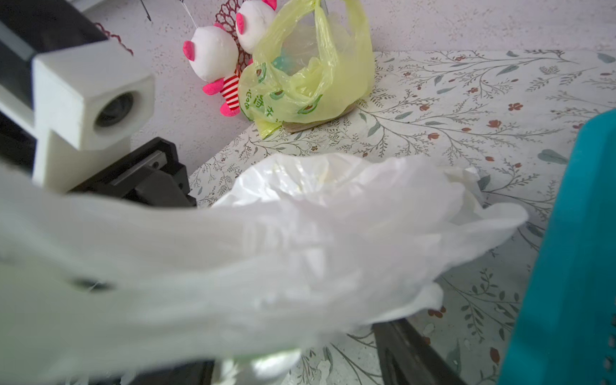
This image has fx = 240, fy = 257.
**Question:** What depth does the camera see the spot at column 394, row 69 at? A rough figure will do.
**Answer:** 533 millimetres

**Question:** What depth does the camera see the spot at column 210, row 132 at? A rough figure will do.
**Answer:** 660 millimetres

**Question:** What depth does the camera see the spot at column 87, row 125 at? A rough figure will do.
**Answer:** 83 millimetres

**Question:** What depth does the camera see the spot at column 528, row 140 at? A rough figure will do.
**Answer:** 308 millimetres

